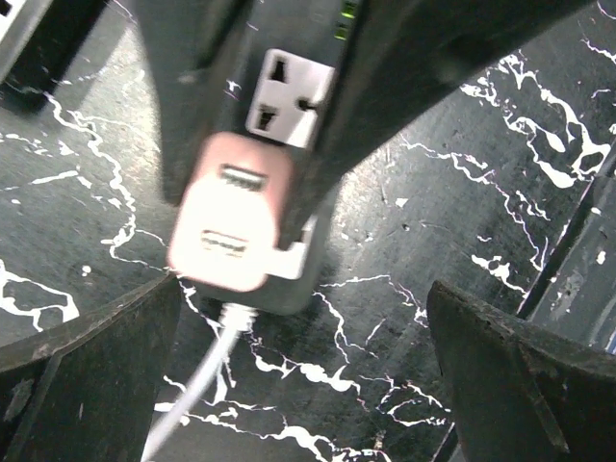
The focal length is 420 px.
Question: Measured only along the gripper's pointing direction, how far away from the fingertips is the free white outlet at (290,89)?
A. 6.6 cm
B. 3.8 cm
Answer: A

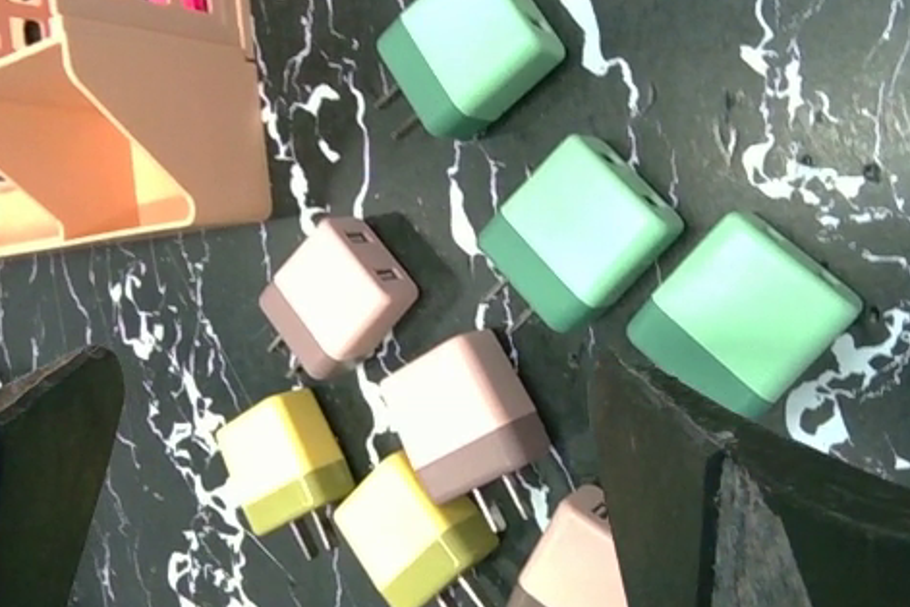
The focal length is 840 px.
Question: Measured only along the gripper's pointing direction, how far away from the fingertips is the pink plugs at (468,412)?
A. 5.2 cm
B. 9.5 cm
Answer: A

